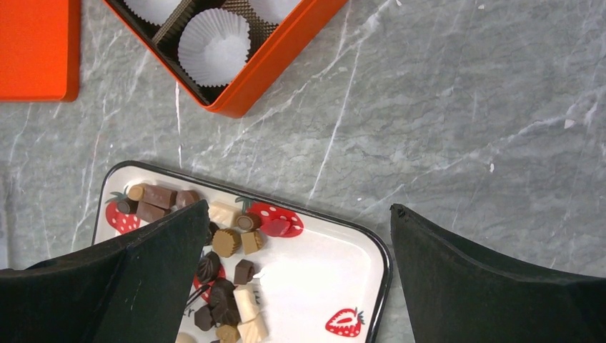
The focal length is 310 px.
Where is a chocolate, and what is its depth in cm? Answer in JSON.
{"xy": [159, 196], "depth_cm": 35.8}
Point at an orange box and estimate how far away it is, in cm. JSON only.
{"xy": [310, 16], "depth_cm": 29.2}
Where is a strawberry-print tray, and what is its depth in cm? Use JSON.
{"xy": [321, 281], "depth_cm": 33.1}
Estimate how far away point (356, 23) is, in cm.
32.1
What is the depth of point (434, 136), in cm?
30.5
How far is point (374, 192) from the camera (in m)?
0.320
